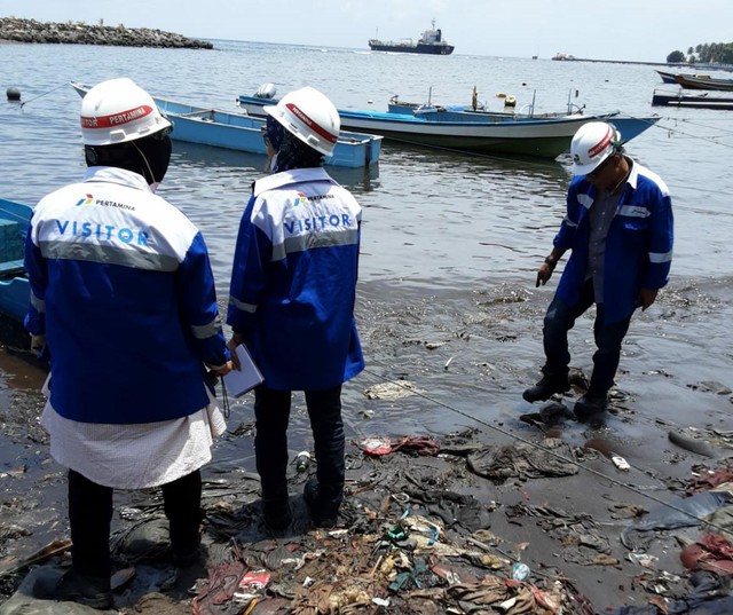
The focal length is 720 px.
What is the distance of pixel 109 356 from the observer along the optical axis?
2.71 metres

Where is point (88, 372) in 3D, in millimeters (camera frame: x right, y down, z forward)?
(-1043, 245, 2715)

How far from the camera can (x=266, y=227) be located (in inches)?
124

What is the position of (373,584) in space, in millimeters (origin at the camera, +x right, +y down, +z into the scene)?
(33, 1235, 3223)

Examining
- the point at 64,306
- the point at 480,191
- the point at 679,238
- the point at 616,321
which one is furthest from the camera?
the point at 480,191

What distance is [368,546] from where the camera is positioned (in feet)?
11.6

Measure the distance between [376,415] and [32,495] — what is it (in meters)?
2.44

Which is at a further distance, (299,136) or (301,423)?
(301,423)

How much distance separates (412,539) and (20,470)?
2.56 meters

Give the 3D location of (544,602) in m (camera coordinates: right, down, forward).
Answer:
(0.77, 1.28, 3.14)

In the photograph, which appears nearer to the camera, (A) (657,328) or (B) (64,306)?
(B) (64,306)

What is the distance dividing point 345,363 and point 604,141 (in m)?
2.26

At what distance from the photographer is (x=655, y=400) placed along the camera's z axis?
5848mm

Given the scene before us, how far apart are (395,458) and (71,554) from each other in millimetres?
2117

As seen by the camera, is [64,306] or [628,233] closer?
[64,306]

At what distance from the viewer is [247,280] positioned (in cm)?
318

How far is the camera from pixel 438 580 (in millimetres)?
3281

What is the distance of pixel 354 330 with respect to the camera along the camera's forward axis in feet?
11.9

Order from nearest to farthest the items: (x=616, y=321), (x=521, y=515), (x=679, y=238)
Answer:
(x=521, y=515) → (x=616, y=321) → (x=679, y=238)

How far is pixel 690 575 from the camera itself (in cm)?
353

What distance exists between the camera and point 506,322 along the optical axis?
8.01 m

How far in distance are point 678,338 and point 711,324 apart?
2.70 ft

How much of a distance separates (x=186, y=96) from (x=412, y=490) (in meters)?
32.7
